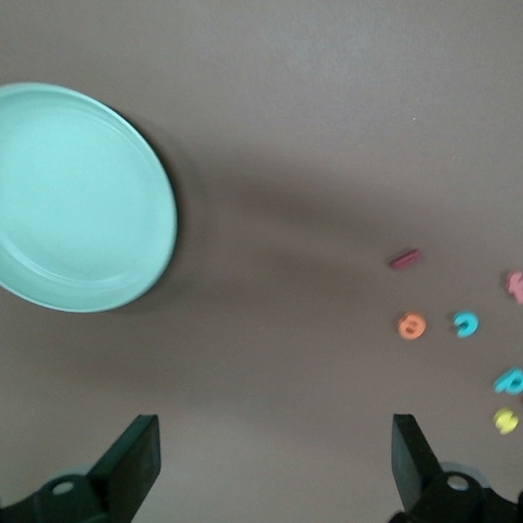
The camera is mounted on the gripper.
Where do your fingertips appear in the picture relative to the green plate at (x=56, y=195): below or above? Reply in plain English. In the picture, the fingertips are below the green plate at (x=56, y=195).
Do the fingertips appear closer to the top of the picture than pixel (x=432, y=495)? Yes.
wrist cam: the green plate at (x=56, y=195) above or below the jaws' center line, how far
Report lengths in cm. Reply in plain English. Just 10.7 centimeters up.
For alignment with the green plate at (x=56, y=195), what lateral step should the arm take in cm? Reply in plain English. Should be 21.3 centimeters left.
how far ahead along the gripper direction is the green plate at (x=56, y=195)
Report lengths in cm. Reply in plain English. Still 22.3 centimeters.
